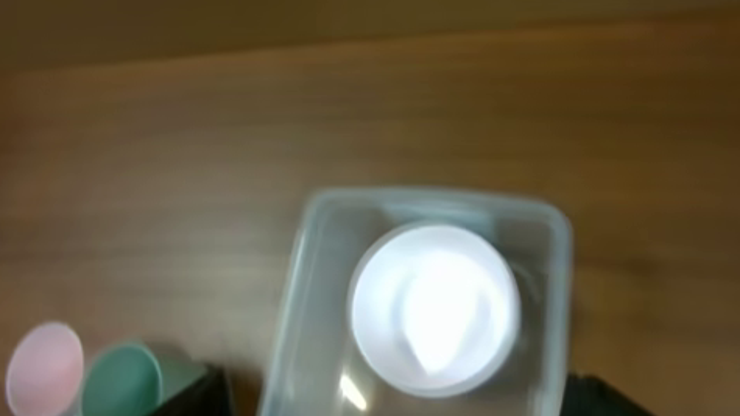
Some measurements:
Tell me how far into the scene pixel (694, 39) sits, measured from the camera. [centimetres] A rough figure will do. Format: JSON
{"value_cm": 42}
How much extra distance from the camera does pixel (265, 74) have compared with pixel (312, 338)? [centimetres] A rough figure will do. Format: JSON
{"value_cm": 18}
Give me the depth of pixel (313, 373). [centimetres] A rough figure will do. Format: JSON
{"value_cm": 39}
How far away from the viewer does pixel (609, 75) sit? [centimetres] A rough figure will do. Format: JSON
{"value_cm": 44}
